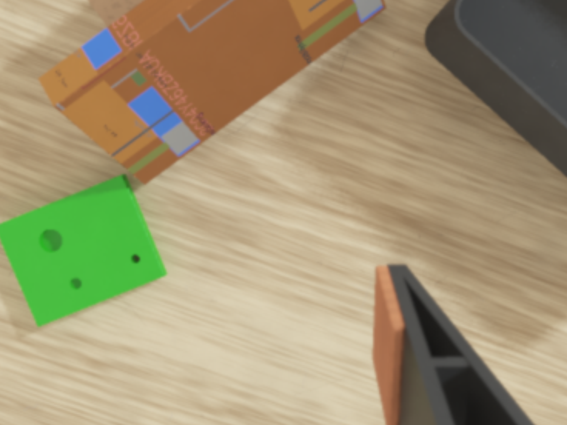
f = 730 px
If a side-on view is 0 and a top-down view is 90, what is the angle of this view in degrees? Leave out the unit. 86
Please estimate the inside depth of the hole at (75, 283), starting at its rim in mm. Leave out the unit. 3
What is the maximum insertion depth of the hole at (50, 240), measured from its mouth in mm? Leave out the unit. 5
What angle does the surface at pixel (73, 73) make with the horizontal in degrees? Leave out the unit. 31
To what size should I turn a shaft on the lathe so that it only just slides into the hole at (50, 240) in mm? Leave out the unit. 12
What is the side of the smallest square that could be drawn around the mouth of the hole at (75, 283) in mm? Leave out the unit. 6
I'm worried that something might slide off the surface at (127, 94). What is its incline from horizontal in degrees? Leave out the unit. 59
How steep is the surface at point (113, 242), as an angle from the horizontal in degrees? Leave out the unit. 0
